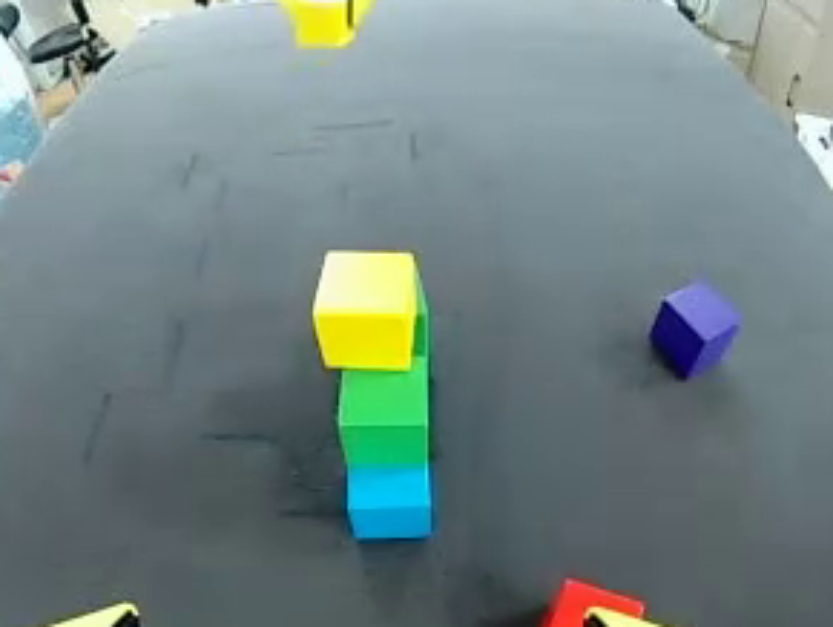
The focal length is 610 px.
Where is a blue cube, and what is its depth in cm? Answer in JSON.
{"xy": [392, 499], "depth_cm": 21.7}
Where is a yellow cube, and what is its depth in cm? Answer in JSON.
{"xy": [366, 309], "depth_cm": 19.1}
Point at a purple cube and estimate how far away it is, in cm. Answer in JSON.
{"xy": [696, 323], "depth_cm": 24.7}
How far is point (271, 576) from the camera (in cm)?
23.5
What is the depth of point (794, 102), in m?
1.398
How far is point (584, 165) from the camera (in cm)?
37.3
